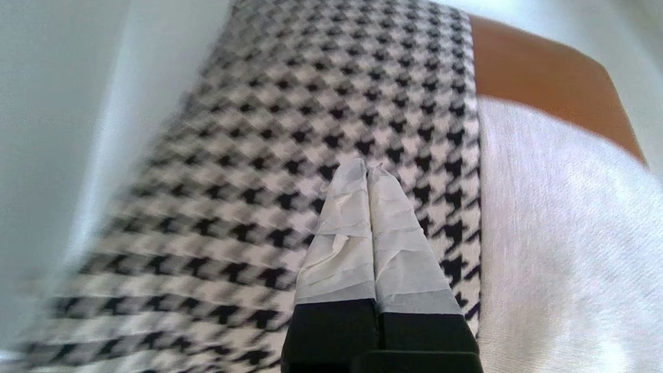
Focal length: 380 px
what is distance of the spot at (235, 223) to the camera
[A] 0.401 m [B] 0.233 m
[B]
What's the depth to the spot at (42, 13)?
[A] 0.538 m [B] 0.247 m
[B]
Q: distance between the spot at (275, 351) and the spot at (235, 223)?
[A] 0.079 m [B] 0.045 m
[A]
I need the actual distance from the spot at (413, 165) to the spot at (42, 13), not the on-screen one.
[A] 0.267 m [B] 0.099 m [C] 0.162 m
[A]
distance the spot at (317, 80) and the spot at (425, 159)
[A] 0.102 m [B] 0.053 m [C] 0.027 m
[A]
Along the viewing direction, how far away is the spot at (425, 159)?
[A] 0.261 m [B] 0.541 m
[A]
